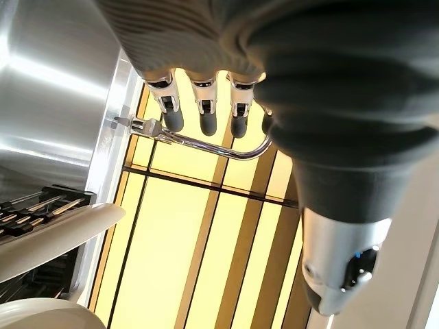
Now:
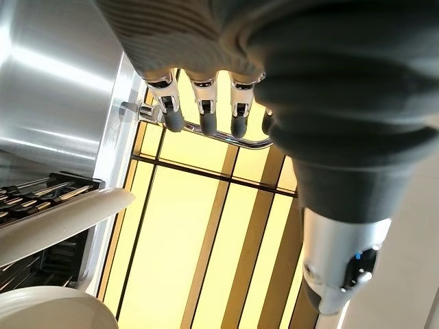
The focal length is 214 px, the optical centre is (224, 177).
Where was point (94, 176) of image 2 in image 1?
[86, 189]
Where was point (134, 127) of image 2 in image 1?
[126, 140]
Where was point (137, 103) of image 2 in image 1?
[129, 117]
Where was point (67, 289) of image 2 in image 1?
[59, 301]
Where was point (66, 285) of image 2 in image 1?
[58, 296]
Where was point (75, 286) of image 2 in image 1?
[66, 297]
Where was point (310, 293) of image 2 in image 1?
on the gripper
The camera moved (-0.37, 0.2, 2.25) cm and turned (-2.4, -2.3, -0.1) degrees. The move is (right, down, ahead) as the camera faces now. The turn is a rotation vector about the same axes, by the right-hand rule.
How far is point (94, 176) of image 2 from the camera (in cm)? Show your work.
Same point in image 1: (86, 189)
Lens distortion: small
With the camera's turn undone = (86, 189) rotated by (2.4, 2.3, 0.1) degrees = (98, 180)
Shift in x = 98 - 94 = 4 px, too small to triangulate
Depth by eye: about 46.6 cm
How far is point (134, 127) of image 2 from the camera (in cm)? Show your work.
Same point in image 1: (126, 140)
Lens distortion: small
With the camera's turn undone = (126, 140) rotated by (2.4, 2.3, 0.1) degrees = (136, 131)
Shift in y = 131 - 127 = 4 px, too small to triangulate
Depth by eye: about 50.5 cm
